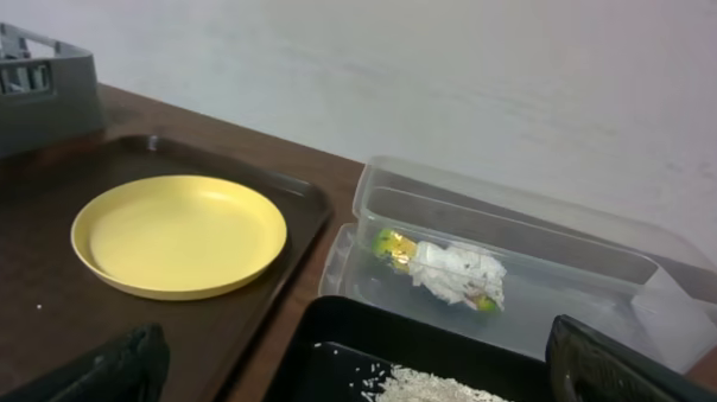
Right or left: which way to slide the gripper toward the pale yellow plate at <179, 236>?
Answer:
left
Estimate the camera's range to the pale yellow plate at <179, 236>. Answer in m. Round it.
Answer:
0.37
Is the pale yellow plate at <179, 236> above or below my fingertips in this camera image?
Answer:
above
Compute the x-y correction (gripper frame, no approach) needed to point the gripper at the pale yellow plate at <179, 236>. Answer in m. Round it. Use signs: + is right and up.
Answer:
(-0.17, -0.11)
